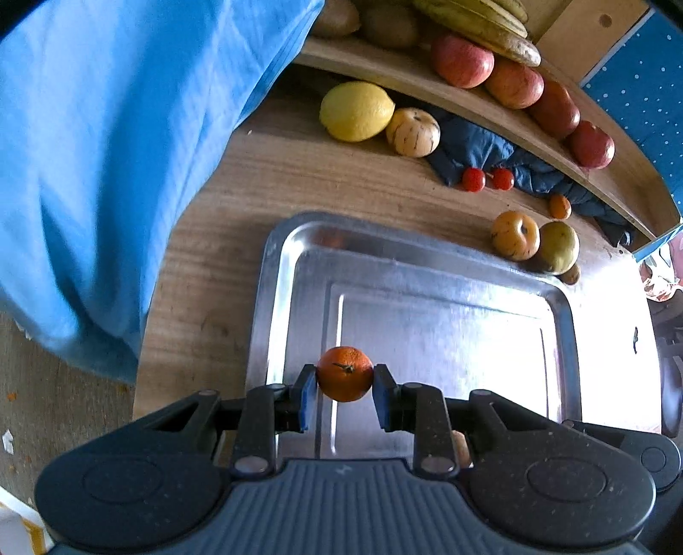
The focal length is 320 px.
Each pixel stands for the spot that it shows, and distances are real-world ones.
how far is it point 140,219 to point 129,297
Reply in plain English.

Roughly 6.0 centimeters.

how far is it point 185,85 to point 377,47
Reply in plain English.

Roughly 21.3 centimeters.

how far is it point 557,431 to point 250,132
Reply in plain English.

Roughly 28.1 centimeters.

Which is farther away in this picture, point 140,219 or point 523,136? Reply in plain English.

Looks like point 523,136.

